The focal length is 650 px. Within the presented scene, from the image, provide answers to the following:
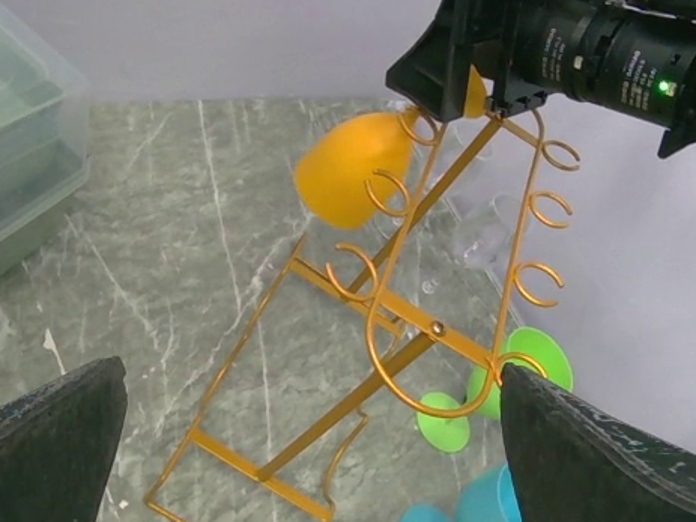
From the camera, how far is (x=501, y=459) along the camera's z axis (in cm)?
77.4

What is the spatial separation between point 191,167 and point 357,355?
30.0 centimetres

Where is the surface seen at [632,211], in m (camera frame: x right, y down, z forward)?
(0.362, -0.062, 0.836)

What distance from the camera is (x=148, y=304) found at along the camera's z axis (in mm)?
658

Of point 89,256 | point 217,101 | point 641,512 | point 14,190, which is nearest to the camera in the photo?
point 641,512

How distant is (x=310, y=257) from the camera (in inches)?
31.47

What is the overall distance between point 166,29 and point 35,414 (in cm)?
71.1

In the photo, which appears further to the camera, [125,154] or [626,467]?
[125,154]

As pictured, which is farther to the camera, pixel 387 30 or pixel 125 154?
pixel 387 30

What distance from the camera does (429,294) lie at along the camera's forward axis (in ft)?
2.854

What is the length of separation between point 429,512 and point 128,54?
1.990ft

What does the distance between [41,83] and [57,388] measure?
435mm

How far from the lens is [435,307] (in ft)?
2.821

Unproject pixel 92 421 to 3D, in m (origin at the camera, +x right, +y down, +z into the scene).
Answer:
(-0.051, 0.032, 0.127)

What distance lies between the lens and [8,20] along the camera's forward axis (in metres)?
0.496

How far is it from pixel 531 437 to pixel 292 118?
0.842 m

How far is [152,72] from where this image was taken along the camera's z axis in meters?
0.780

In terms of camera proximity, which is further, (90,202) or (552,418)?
(90,202)

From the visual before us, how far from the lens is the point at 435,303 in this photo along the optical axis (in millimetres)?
865

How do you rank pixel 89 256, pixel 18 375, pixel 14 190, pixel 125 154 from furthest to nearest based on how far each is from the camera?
1. pixel 125 154
2. pixel 89 256
3. pixel 18 375
4. pixel 14 190

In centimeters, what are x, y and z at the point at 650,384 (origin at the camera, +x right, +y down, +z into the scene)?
(39.8, 16.3, 85.1)

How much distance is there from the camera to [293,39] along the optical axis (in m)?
0.852

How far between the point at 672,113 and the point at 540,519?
310 millimetres
